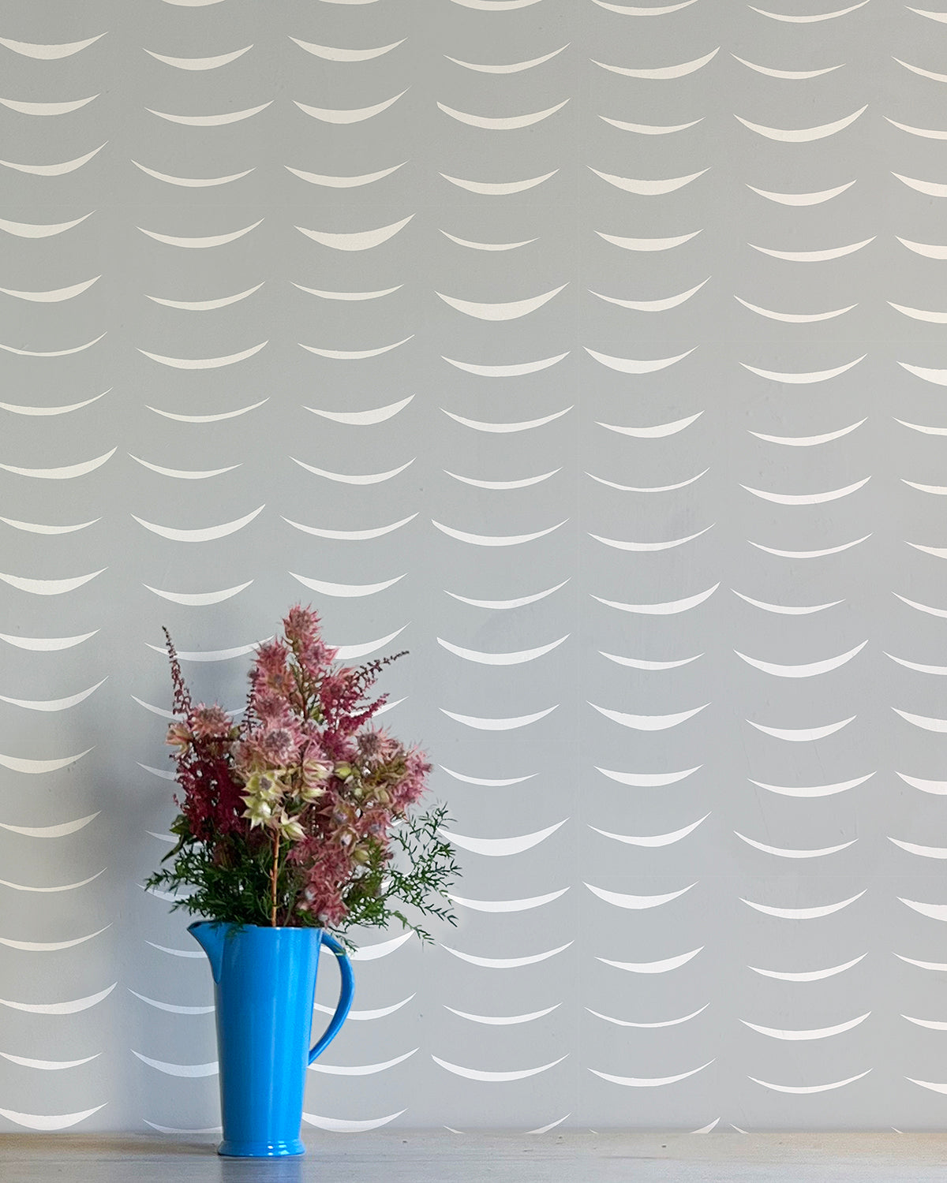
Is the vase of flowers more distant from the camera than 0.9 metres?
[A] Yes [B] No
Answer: A
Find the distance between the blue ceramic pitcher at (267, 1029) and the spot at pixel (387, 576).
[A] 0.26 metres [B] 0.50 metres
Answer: B
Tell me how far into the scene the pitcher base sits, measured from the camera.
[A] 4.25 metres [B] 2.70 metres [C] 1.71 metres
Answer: C
